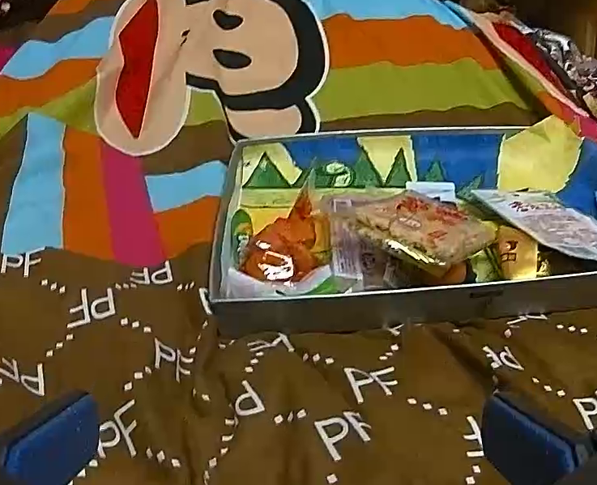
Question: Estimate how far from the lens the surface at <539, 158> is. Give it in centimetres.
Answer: It's roughly 56.6 centimetres from the lens.

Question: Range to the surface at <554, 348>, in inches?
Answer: Roughly 14.0 inches from the viewpoint.

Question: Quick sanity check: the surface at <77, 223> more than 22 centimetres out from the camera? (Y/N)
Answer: Y

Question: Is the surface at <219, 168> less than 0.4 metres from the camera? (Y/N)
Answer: N

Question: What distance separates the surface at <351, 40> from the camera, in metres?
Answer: The camera is 0.699 metres from the surface at <351, 40>.

